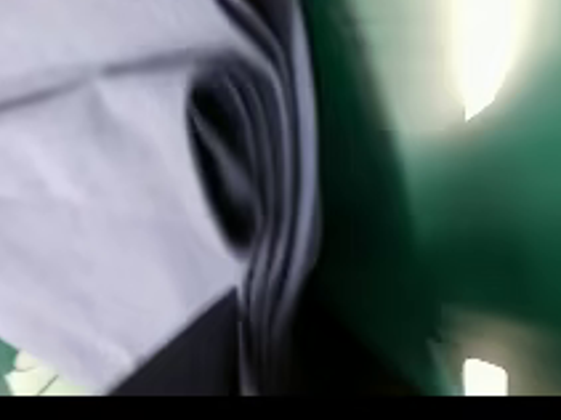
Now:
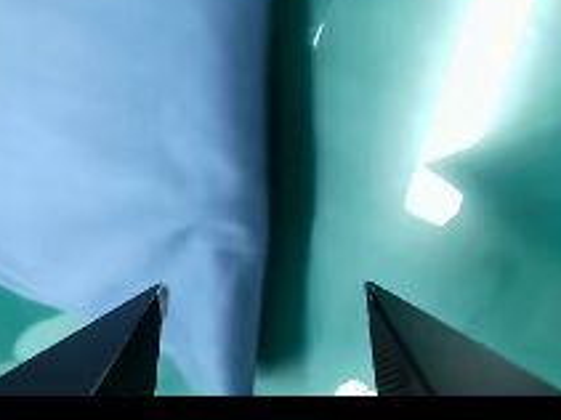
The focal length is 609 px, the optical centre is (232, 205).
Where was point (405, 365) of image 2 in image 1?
on the gripper
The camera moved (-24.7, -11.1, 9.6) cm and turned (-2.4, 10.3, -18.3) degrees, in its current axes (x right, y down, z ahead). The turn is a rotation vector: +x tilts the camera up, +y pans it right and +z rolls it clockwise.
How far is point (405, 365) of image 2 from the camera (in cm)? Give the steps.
Match in image 1: it moves with the camera, so can't triangulate
Estimated depth ≈ 13.1 cm
